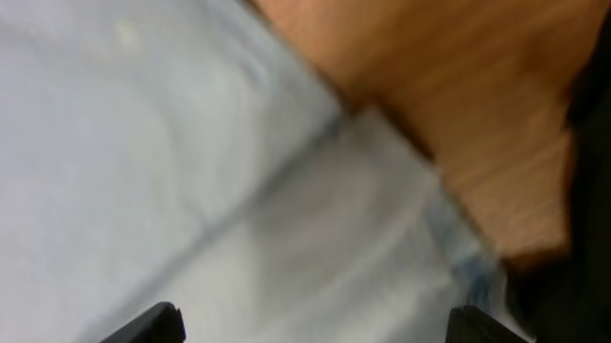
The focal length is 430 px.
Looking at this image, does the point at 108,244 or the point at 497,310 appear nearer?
the point at 497,310

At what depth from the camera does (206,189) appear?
17.4cm

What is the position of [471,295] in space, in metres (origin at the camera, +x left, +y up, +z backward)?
(-0.069, -0.052, -0.176)

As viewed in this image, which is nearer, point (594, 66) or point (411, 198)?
point (594, 66)

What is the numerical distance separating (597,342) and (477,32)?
131 millimetres

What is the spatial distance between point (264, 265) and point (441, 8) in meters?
0.12

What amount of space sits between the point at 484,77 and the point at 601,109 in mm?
37

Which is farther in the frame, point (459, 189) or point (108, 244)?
point (108, 244)

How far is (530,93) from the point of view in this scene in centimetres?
14.5

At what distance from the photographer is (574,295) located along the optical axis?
0.526 ft

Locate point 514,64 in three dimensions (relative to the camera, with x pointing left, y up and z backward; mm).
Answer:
(-71, 36, -142)

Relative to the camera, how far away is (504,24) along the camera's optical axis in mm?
138

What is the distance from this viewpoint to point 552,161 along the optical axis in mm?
153

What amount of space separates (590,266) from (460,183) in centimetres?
5.6

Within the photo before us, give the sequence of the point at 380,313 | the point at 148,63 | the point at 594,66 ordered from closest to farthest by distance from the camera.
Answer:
the point at 594,66 → the point at 148,63 → the point at 380,313

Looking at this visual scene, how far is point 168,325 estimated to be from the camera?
88 millimetres

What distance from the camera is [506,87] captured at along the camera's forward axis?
145mm

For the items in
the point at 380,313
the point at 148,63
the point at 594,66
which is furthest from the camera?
the point at 380,313

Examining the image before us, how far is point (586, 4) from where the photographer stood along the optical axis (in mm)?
133

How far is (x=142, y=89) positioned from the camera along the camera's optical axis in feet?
0.53

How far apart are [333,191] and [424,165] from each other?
0.04 m

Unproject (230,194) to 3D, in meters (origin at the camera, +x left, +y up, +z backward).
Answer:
(0.031, -0.009, -0.174)

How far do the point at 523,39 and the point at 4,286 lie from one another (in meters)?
0.25
